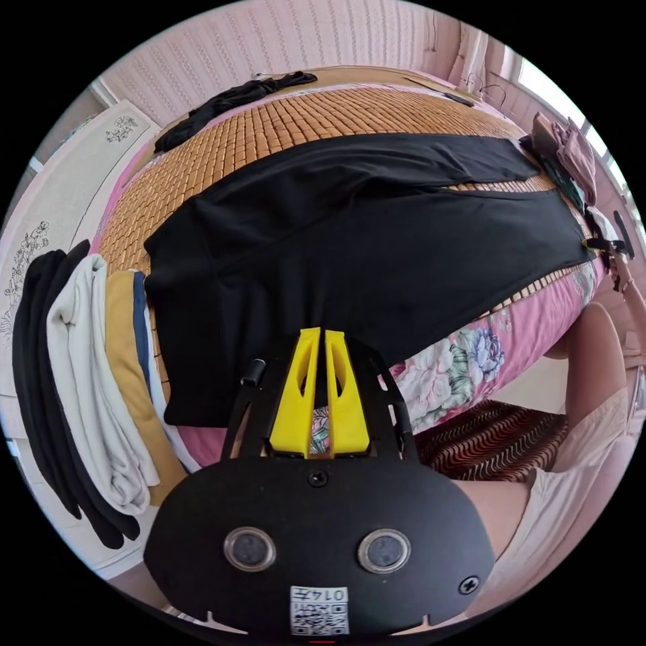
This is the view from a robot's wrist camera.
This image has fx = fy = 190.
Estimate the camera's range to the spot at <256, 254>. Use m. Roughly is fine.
Estimated at 0.20 metres.
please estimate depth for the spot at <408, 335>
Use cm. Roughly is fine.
Maybe 18 centimetres.
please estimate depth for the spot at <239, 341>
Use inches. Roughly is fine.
Around 8 inches.
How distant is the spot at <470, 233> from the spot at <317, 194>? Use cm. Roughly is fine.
roughly 20 centimetres
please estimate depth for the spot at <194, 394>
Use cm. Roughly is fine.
20 centimetres from the camera.
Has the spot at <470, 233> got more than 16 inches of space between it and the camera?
no
